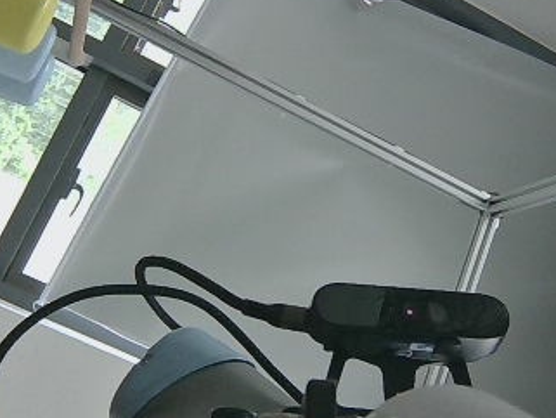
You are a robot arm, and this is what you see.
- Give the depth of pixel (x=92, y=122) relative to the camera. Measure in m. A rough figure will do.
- Approximately 2.78 m
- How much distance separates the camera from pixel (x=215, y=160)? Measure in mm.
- Approximately 2684 mm
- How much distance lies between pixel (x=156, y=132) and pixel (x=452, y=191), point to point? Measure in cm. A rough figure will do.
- Approximately 138 cm
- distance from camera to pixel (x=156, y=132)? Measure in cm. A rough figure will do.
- Approximately 265 cm
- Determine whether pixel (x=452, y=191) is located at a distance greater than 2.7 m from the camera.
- Nope
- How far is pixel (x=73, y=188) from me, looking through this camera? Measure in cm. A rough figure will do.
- Approximately 274 cm
